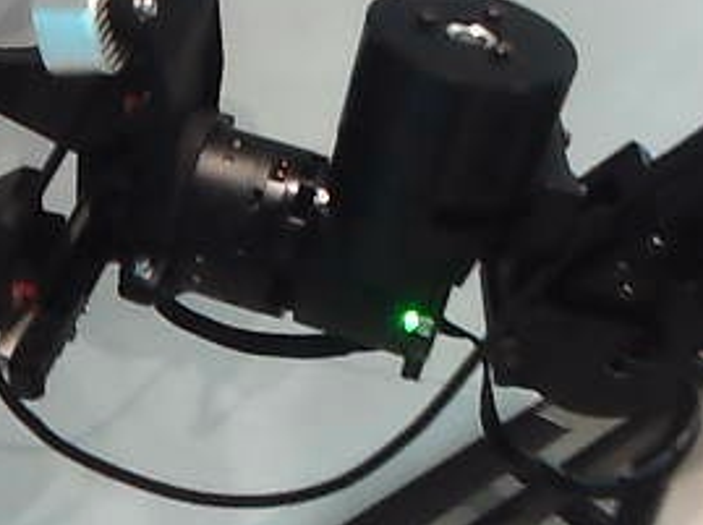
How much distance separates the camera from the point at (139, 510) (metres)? 0.686 m
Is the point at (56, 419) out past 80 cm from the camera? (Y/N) N
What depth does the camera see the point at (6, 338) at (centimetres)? 35.0 cm
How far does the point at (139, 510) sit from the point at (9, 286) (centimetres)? 36.0 cm
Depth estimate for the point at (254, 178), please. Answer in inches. 14.5 in
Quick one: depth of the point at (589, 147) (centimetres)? 82.4 cm
